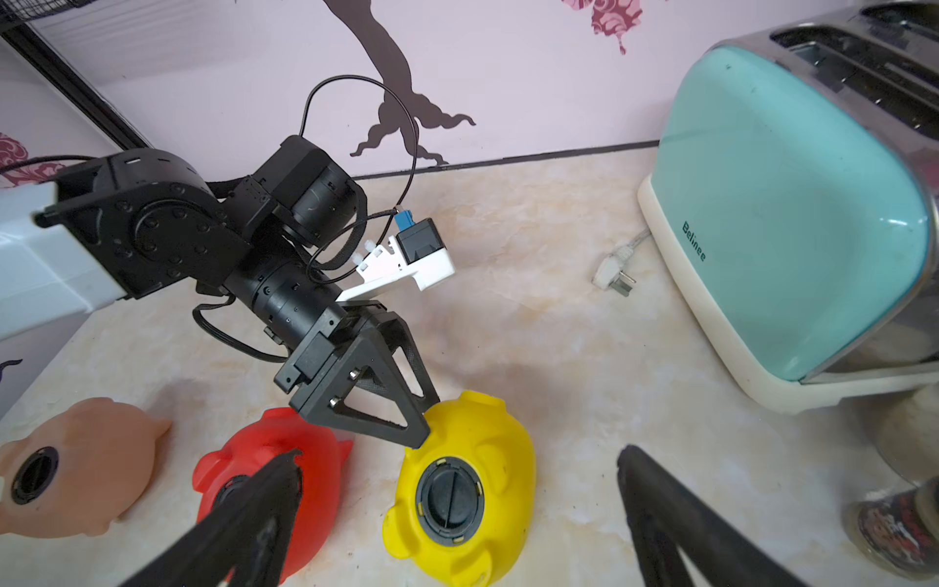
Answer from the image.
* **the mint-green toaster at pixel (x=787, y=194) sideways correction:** right: 21.6 cm
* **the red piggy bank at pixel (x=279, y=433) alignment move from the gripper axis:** left: 15.0 cm, down: 14.0 cm
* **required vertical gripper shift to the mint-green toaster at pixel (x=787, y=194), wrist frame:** up: 3.9 cm
